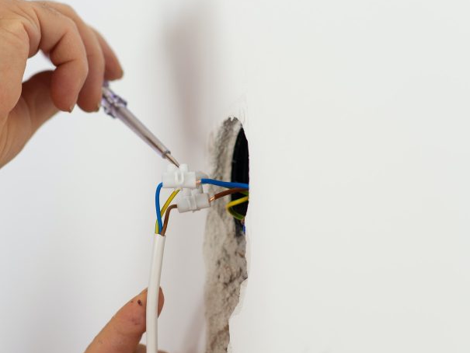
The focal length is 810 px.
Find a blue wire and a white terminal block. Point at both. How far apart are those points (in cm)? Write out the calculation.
Blue wire: pixel (158, 207), depth ≈ 47.3 cm
White terminal block: pixel (187, 187), depth ≈ 46.8 cm
Difference in the image plane ≈ 2.1 cm
Depth difference = 47.3 − 46.8 = 0.5 cm
Distance = √(difference in the image plane² + depth difference²) = √(2.1² + 0.5²) = 2.2 cm
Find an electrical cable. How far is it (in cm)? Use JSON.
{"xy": [161, 255], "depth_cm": 48.0}
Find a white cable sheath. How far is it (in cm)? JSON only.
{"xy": [153, 309], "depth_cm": 48.3}
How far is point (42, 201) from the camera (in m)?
0.691
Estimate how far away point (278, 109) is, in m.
0.423
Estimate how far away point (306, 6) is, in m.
0.407
